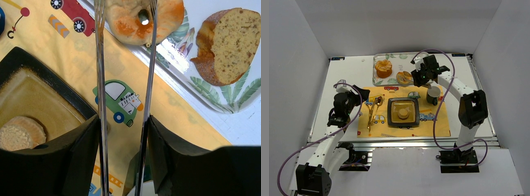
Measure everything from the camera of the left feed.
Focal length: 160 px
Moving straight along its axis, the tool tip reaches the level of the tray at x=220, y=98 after 0.084 m.
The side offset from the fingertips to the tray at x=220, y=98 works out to 0.152 m right.
